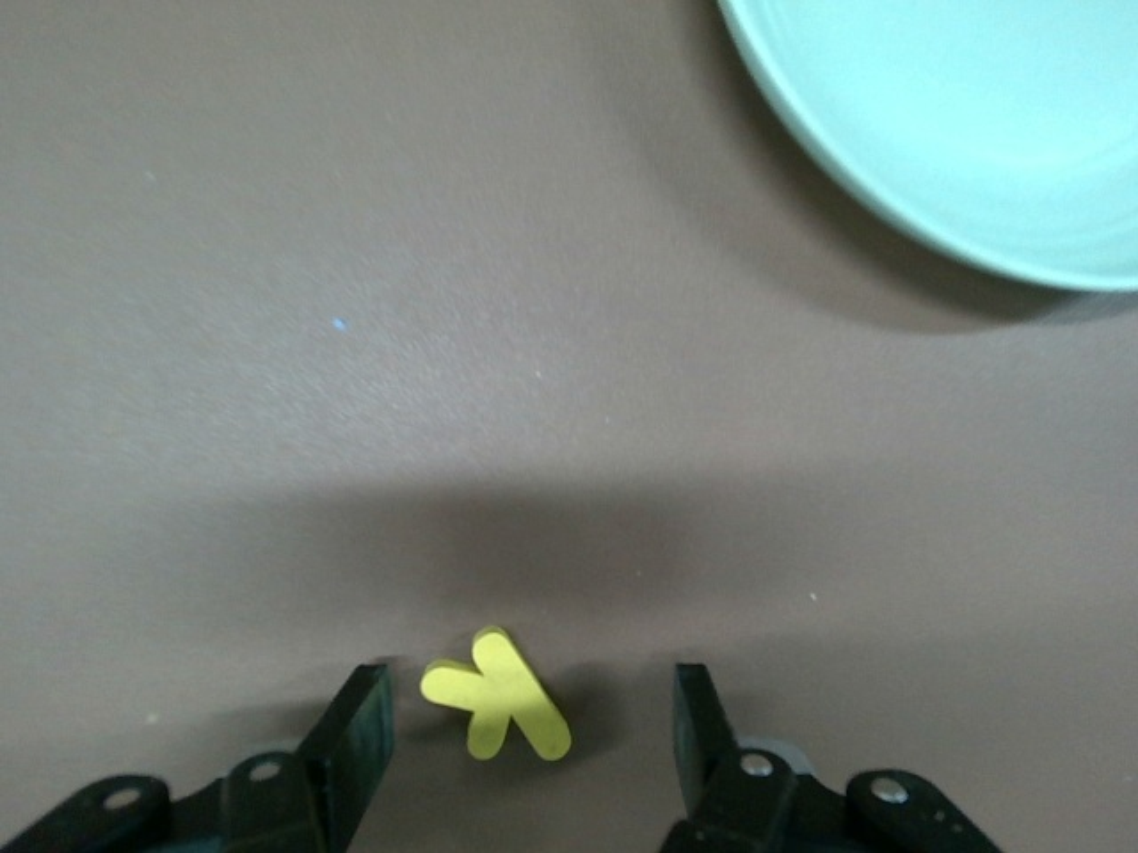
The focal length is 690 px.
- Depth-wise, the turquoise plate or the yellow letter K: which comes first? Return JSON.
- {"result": "yellow letter K"}
